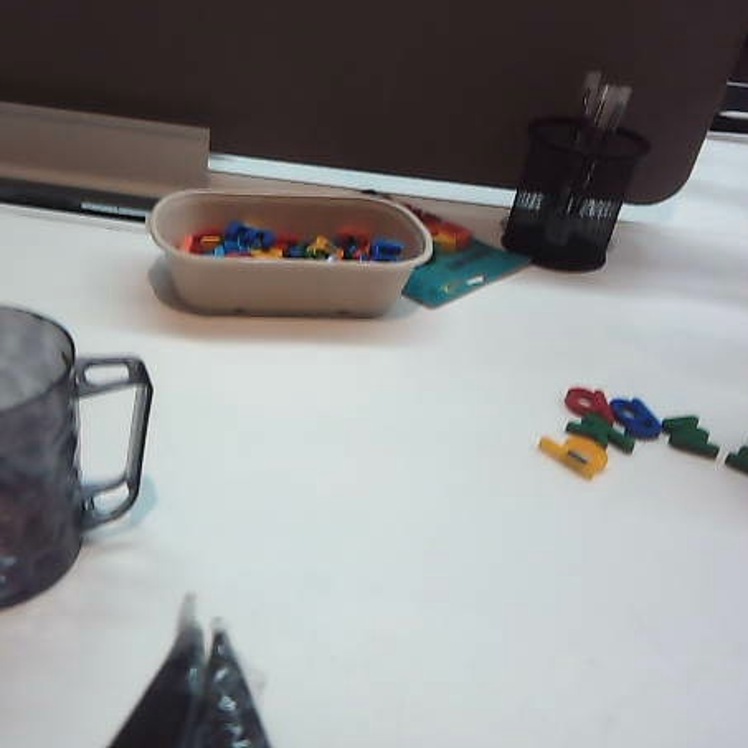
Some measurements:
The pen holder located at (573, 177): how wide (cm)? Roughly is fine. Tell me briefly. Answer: Approximately 8 cm.
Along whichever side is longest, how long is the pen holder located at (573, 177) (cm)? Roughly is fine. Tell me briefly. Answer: around 11 cm
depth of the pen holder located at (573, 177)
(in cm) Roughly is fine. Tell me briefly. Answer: Close to 56 cm.
